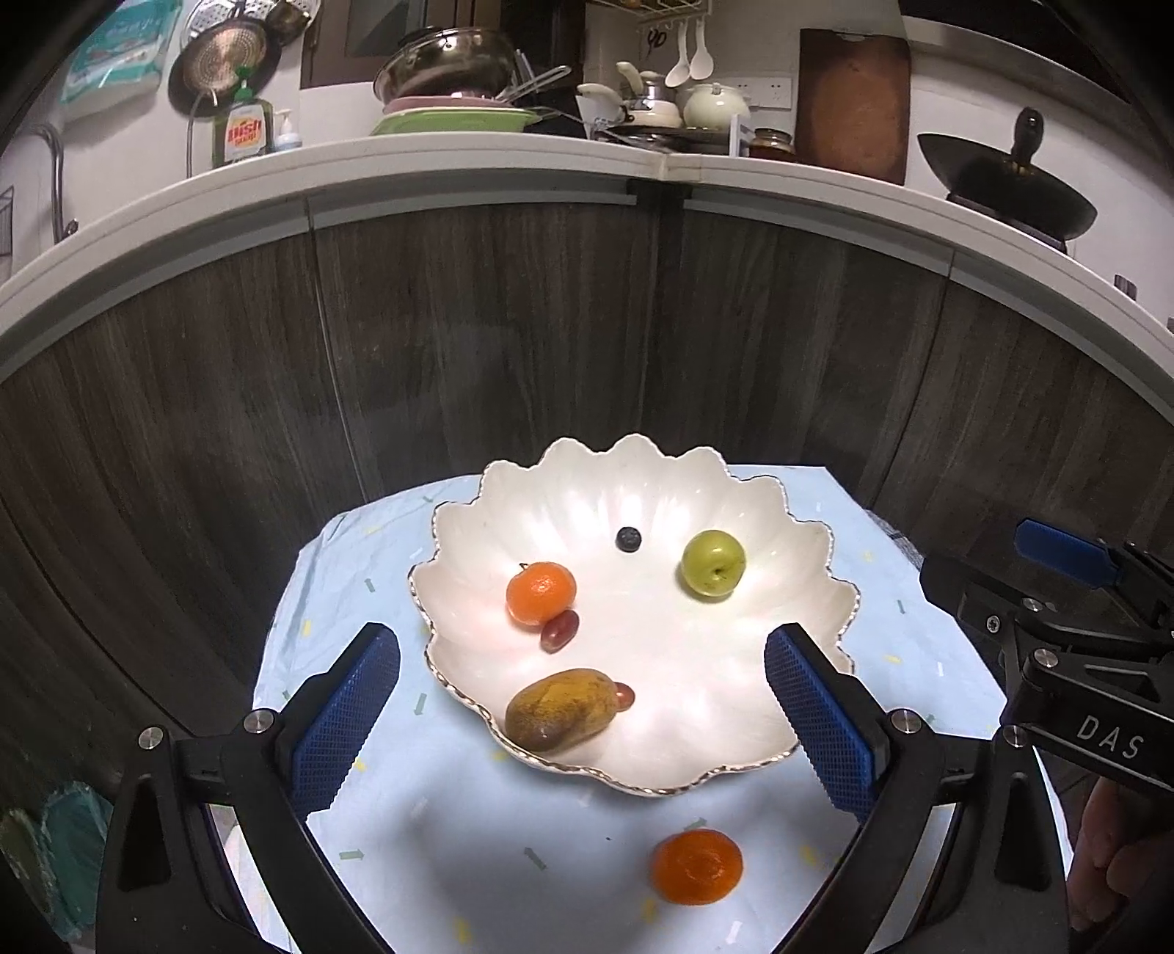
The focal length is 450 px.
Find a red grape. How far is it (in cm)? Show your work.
Position in the image: (560, 632)
Edges: (541, 649), (577, 613)
Apparent span = √((577 - 541)² + (649 - 613)²) = 51 px
Real span ≈ 3.4 cm
Distance = focal length × real span / apparent span = 450 × 3.4 / 51 = 30.0 cm
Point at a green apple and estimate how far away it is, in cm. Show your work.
Position in the image: (714, 566)
Edges: (697, 599), (726, 533)
Apparent span = √((726 - 697)² + (599 - 533)²) = 72 px
Real span ≈ 5.2 cm
Distance = focal length × real span / apparent span = 450 × 5.2 / 72 = 32.5 cm
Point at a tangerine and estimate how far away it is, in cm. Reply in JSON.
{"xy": [541, 593], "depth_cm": 27.8}
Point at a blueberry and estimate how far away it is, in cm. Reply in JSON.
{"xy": [628, 538], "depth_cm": 36.0}
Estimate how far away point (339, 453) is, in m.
0.41
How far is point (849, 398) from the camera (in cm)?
44.1
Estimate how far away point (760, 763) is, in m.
0.17
